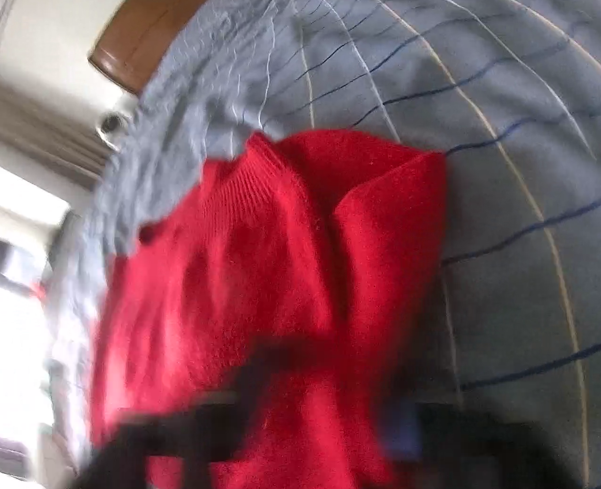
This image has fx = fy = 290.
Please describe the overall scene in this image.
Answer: A red knitted garment lies on a grey-blue fabric cover patterned with crossing light and dark lines. A brown object is visible at the top left, and bright light appears along the left side. Dark, blurred shapes, which are probably parts of the gripper, extend across the bottom of the view.
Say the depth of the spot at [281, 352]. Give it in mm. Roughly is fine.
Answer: ~108 mm.
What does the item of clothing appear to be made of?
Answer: It appears to be made of a soft knitted fabric.
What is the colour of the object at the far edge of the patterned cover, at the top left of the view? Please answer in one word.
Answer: Brown
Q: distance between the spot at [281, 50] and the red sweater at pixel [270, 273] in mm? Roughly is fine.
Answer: ~280 mm.
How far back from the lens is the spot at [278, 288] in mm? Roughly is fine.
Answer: ~129 mm.
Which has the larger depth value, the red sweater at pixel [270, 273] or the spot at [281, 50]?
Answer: The spot at [281, 50].
